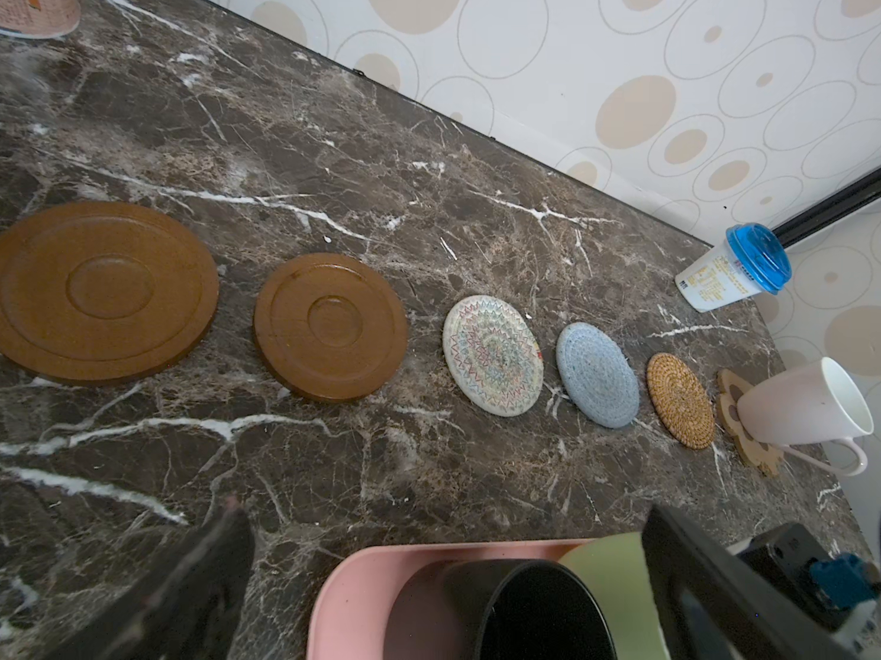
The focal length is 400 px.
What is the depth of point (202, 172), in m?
0.300
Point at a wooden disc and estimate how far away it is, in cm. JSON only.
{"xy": [96, 279], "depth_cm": 22.9}
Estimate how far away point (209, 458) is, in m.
0.224
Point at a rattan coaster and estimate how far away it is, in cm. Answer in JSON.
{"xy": [676, 392], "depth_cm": 46.4}
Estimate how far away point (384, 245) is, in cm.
35.4
